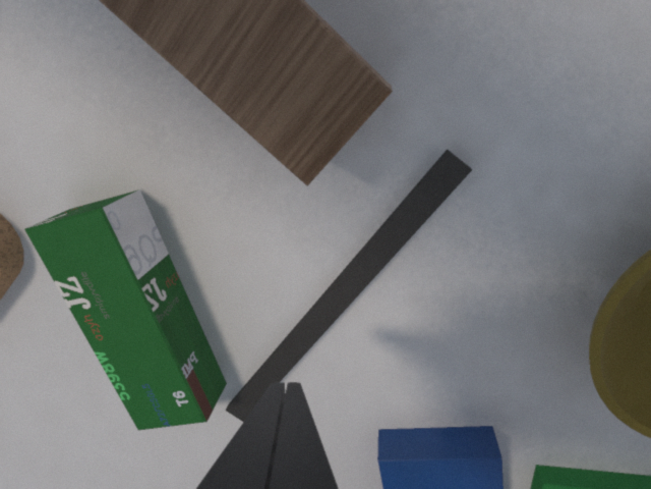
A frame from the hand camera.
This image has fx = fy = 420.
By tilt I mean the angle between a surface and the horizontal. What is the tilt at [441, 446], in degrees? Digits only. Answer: 90
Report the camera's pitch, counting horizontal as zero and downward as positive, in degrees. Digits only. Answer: 66
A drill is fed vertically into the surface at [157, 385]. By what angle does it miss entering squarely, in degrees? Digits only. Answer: 0
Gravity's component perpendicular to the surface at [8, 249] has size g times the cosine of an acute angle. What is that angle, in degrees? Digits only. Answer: 90
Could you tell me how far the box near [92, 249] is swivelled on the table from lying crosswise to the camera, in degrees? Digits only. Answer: 74
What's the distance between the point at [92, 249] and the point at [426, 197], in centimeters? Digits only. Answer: 12.5
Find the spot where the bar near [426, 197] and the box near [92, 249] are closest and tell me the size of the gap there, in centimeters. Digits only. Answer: 0.7
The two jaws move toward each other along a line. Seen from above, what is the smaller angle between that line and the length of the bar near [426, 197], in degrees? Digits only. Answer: 54
